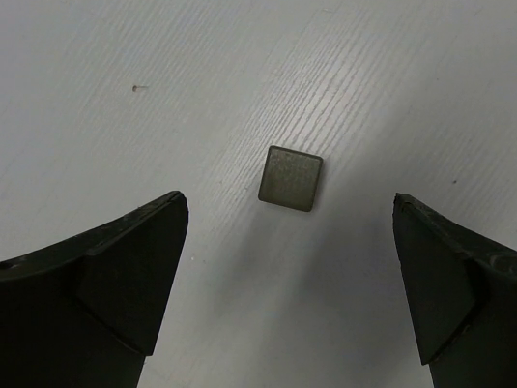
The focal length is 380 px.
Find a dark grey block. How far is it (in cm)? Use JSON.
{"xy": [291, 175], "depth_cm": 19.7}
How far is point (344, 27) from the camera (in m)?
0.224
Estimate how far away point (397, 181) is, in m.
0.221
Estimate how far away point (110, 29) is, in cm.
23.4
